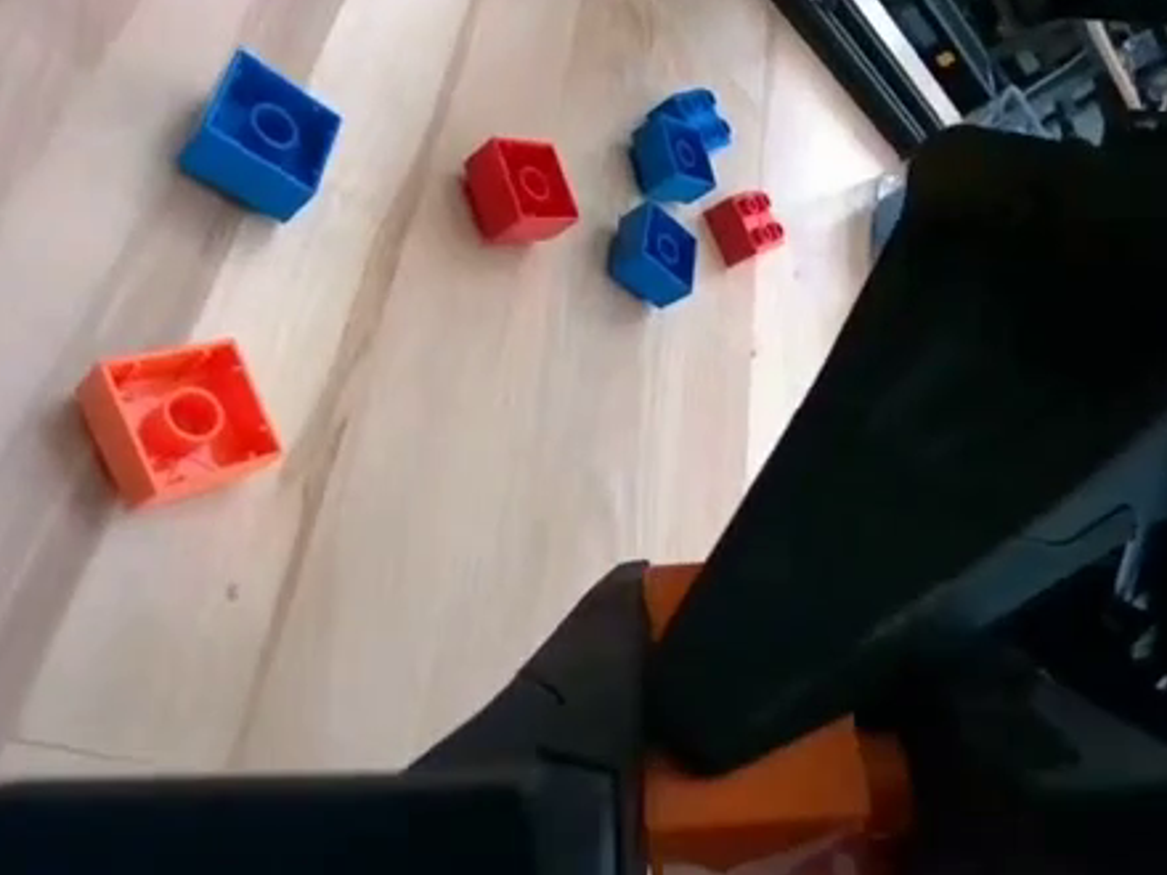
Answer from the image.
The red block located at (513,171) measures 36 millimeters across.
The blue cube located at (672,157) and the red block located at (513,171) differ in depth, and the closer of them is the red block.
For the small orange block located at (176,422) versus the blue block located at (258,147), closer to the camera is the small orange block.
